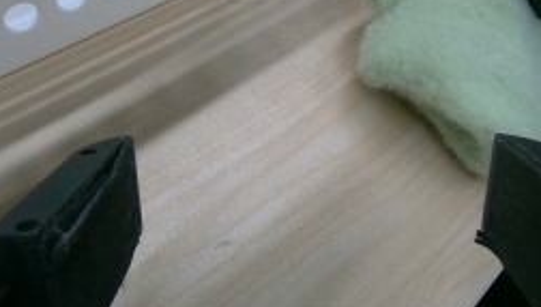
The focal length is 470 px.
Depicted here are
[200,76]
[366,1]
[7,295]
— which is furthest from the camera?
[366,1]

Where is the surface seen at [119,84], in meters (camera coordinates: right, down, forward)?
(-0.048, -0.022, 0.146)

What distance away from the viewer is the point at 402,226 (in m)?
0.140

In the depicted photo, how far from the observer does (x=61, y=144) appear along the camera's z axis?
13.4cm

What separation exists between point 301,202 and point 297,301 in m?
0.028

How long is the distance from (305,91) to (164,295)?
7.9cm

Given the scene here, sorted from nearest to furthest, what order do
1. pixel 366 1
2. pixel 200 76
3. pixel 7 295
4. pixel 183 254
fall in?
pixel 7 295 → pixel 183 254 → pixel 200 76 → pixel 366 1

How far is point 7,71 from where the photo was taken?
13.9 centimetres

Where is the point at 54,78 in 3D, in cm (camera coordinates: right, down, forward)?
(-6.7, -2.3, 14.3)

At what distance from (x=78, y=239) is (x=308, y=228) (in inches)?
3.05

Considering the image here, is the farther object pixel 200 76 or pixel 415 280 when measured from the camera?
pixel 200 76

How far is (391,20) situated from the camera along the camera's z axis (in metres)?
0.151

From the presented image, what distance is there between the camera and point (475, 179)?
0.153 m

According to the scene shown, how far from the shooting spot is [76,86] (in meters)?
0.143

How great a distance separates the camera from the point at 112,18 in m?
0.151

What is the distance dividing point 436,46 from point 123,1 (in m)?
0.100

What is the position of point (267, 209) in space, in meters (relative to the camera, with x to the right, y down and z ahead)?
(-0.001, 0.016, 0.135)

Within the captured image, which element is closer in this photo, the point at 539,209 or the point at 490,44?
the point at 539,209

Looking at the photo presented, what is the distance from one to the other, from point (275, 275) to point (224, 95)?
59mm

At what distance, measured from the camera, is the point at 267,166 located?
142 millimetres

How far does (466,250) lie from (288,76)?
0.259 ft

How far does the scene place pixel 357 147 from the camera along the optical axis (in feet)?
0.495
